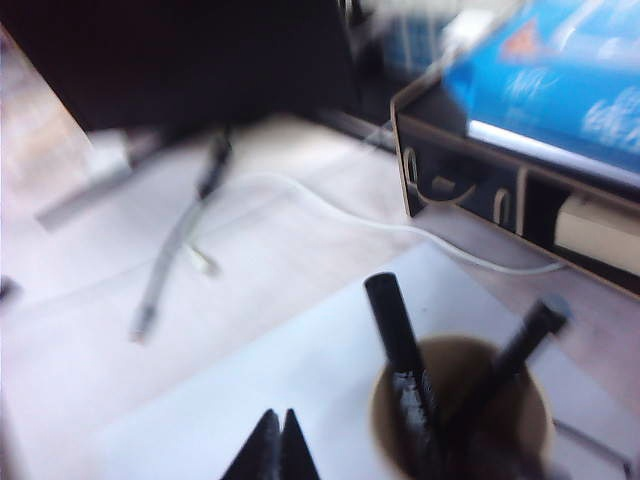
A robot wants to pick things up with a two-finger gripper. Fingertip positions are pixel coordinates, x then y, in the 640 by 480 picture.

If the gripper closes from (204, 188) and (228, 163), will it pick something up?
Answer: No

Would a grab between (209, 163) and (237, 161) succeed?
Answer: Yes

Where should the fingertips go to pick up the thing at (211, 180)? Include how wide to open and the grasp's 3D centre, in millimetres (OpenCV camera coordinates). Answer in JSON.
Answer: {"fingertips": [[210, 157], [235, 167]], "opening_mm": 49, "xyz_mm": [-123, -91, 543]}

